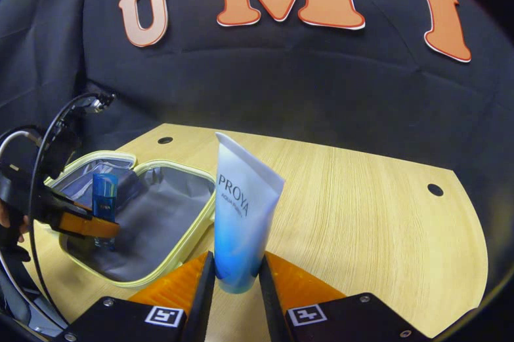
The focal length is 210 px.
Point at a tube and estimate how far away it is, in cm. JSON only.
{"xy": [249, 183], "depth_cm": 9.8}
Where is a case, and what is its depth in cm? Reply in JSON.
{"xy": [167, 192], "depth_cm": 43.9}
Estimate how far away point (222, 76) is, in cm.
54.8
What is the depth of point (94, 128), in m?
0.87
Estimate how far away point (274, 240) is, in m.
0.32
